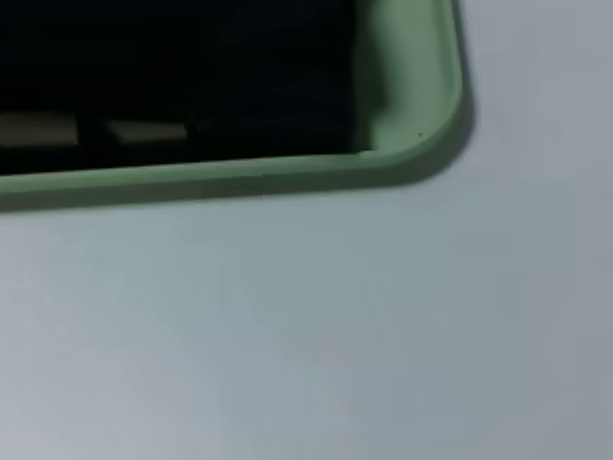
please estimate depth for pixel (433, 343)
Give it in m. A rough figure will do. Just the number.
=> 0.38
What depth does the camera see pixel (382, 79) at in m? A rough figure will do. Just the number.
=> 0.44
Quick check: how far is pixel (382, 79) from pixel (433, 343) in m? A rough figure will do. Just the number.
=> 0.11
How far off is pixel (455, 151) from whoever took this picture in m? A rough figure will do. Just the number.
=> 0.42
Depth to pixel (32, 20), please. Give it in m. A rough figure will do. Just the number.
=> 0.39
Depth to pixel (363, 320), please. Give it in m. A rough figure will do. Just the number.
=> 0.39
